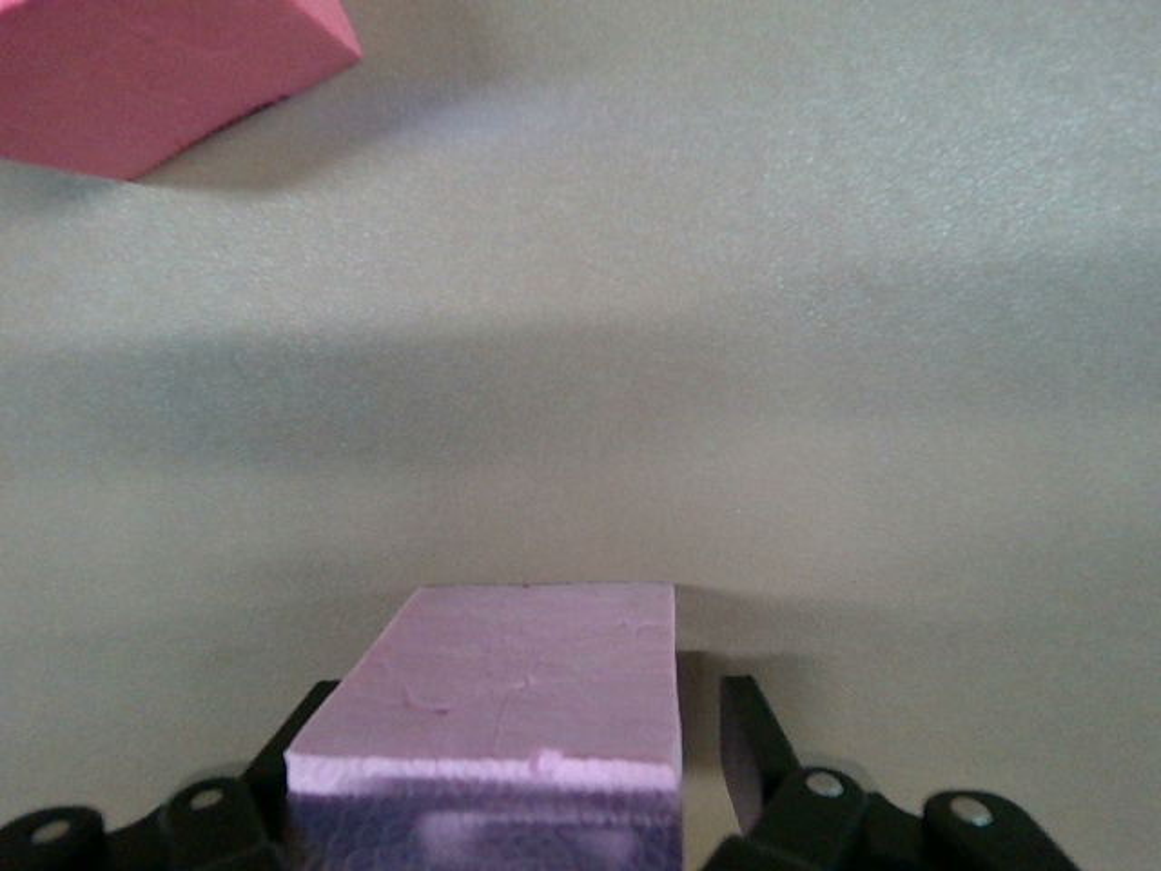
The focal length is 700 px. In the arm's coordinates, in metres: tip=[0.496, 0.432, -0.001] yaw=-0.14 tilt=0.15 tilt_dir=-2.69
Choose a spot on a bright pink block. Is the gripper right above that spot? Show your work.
Bright pink block: at (111, 82)
Spot straight below the gripper: (540, 687)
Gap right in the picture ≈ -0.060 m
Gap up in the picture ≈ 0.127 m
Picture right, in the arm's axes = (cos(yaw), sin(yaw)) = (cos(-0.14), sin(-0.14)) = (0.990, -0.140)
Picture up, in the arm's axes = (-sin(yaw), cos(yaw)) = (0.140, 0.990)
Move = gap right × picture right + gap up × picture up = -0.060 × (0.990, -0.140) + 0.127 × (0.140, 0.990) = (-0.042, 0.134) m
Goal = tip + move = (0.496, 0.432) + (-0.042, 0.134) = (0.454, 0.566) m
Distance to move = √((-0.042)² + 0.134²) = 0.140 m
Lined up (within 0.02 m)? 0.140 ≥ 0.02, so no
